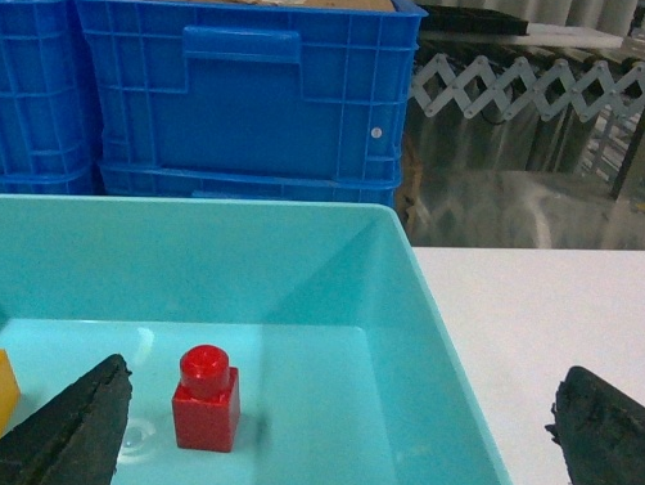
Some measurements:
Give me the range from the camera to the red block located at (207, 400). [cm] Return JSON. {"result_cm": 26.4}
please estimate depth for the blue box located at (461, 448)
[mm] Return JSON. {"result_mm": 192}
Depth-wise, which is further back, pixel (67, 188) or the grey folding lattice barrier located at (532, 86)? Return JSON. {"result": "grey folding lattice barrier located at (532, 86)"}
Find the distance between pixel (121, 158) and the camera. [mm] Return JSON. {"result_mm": 521}
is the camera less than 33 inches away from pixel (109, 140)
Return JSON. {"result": true}
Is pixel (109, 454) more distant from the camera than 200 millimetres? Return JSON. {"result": false}
